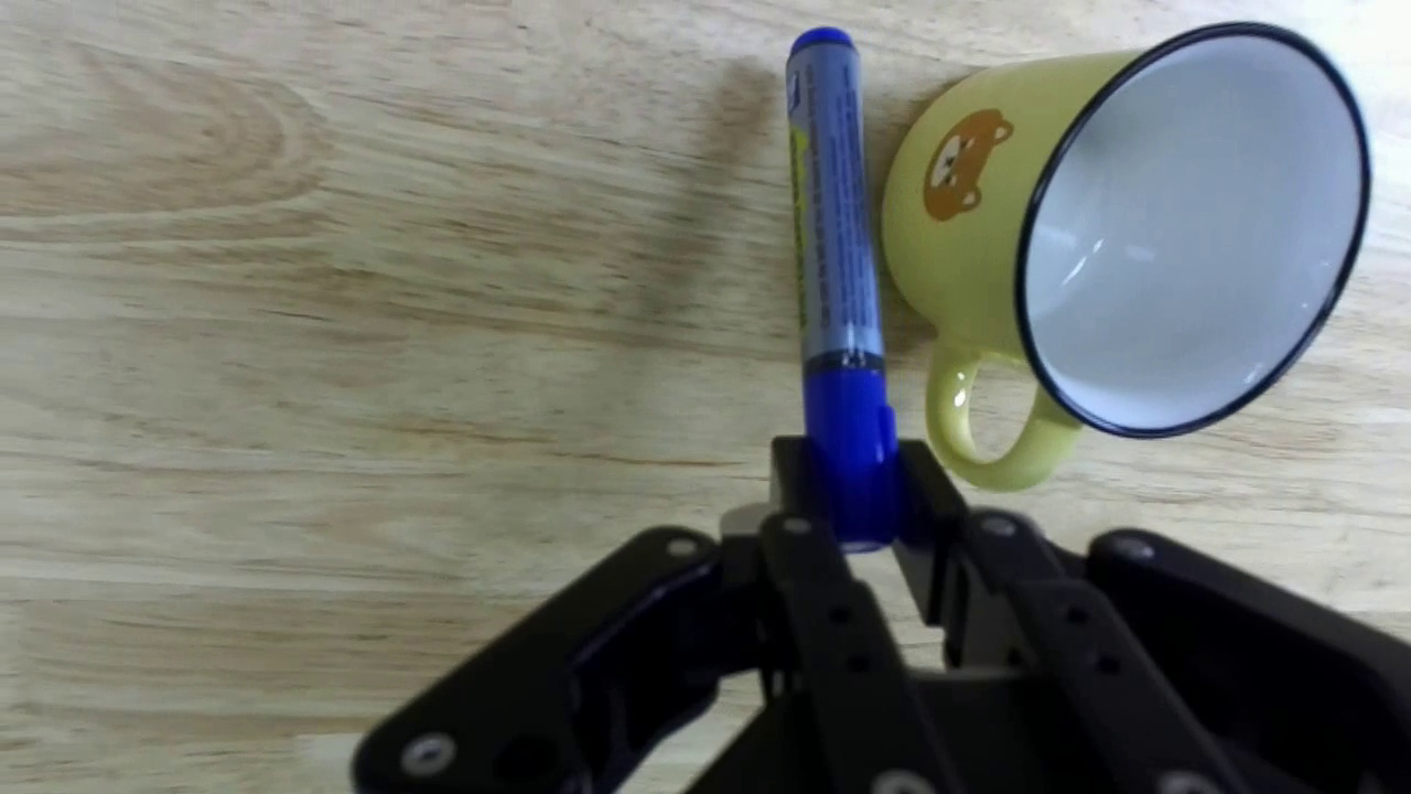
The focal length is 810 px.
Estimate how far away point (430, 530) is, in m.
0.258
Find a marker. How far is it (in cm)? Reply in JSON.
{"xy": [850, 422], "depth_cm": 16.4}
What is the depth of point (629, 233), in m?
0.241
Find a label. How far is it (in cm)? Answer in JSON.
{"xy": [835, 263], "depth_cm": 17.7}
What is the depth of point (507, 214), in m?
0.231
